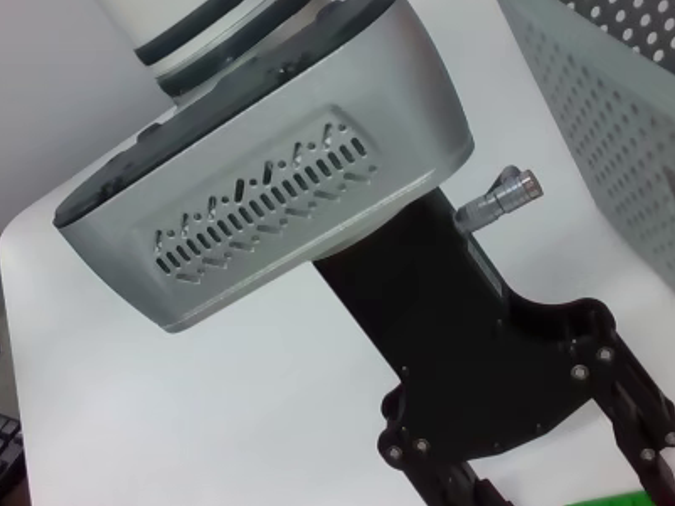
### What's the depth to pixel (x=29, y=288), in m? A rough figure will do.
0.67 m

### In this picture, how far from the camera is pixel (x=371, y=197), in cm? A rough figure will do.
25 cm

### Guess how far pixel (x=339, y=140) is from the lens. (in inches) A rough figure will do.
9 in

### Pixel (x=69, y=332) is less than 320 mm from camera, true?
no

